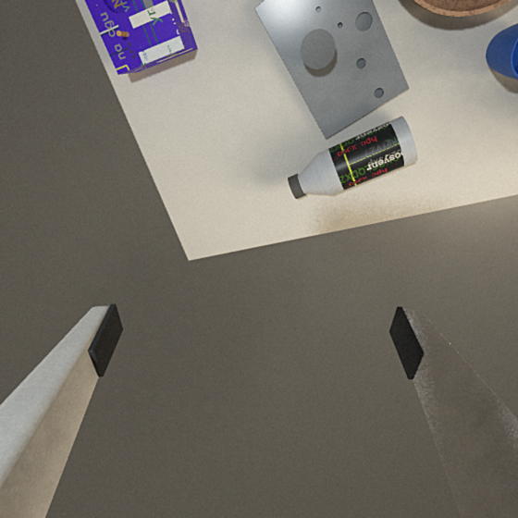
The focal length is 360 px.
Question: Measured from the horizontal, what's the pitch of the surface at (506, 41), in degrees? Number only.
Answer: 87

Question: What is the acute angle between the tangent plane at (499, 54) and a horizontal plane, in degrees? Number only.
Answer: 86

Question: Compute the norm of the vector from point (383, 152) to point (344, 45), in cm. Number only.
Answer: 12

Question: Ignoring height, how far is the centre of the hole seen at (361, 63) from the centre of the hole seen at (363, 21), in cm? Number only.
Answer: 4

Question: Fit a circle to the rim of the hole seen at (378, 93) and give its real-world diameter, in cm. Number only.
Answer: 1

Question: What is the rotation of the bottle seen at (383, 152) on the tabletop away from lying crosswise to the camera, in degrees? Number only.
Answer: 26

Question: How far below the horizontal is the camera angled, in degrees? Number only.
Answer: 59

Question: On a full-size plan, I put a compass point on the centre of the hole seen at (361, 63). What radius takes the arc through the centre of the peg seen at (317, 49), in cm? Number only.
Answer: 5

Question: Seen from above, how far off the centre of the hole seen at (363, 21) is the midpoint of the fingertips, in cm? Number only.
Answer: 12

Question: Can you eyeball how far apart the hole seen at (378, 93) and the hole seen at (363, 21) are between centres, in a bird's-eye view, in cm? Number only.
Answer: 7

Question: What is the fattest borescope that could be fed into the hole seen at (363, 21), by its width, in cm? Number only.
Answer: 2

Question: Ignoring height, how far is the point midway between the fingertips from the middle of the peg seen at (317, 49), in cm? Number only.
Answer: 7

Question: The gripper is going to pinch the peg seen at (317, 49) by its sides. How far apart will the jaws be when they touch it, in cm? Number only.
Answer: 4

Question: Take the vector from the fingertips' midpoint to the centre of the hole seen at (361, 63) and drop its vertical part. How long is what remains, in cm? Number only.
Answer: 9

